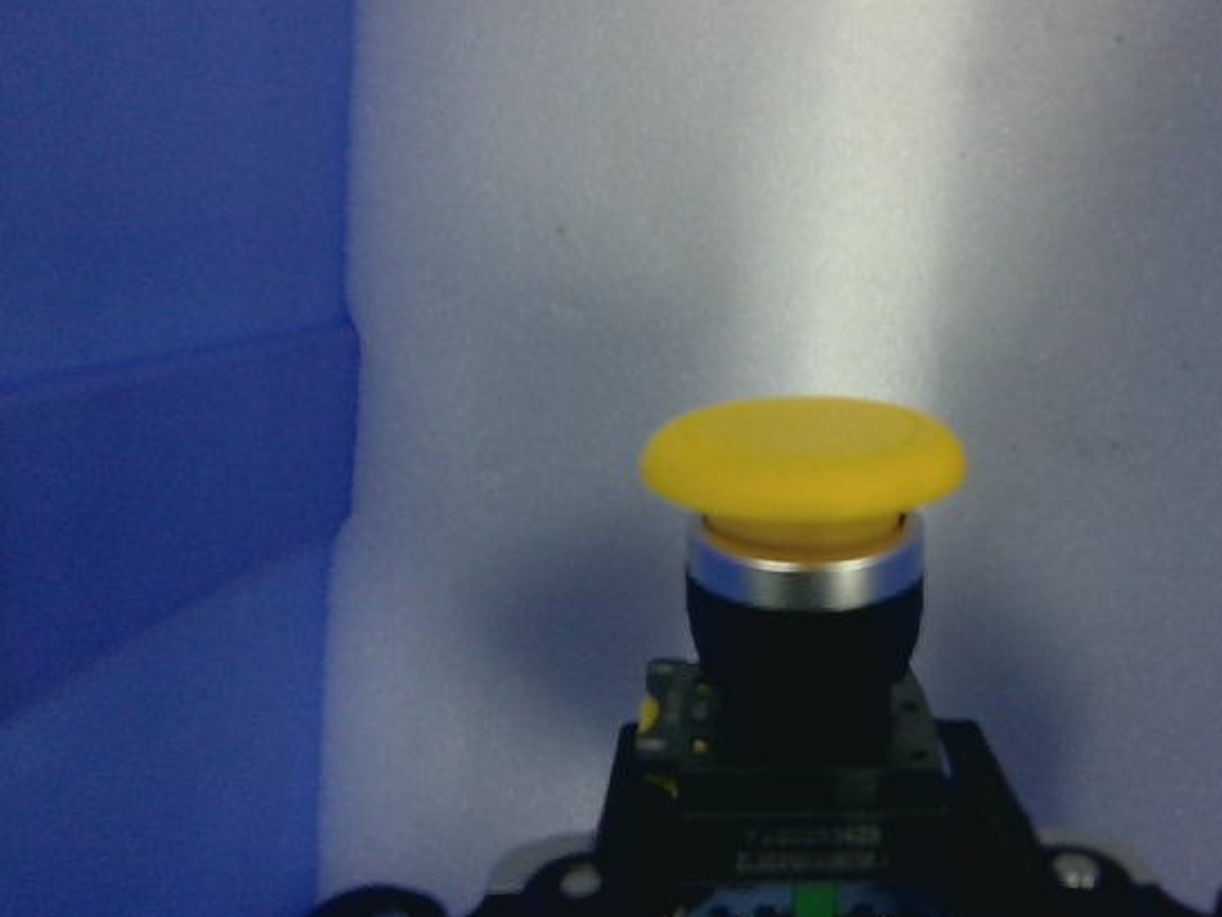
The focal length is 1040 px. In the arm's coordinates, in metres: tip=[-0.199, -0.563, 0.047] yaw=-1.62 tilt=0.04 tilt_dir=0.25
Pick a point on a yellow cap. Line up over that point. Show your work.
Yellow cap: pixel (810, 471)
Spot straight below the gripper: (798, 785)
Offset right in the image ≈ 0.001 m
Offset up in the image ≈ 0.051 m
Image right, in the arm's axes = (cos(yaw), sin(yaw)) = (cos(-1.62), sin(-1.62)) = (-0.049, -0.999)
Image up, in the arm's axes = (-sin(yaw), cos(yaw)) = (0.999, -0.049)
Move = offset right * image right + offset up * image up = 0.001 * (-0.049, -0.999) + 0.051 * (0.999, -0.049) = (0.051, -0.003) m
Target = tip + move = (-0.199, -0.563) + (0.051, -0.003) = (-0.148, -0.566) m
Length of the move = sqrt(0.051^2 + (-0.003)^2) = 0.051 m
Already lined up (within 0.02 m)? 0.051 >= 0.02, so no
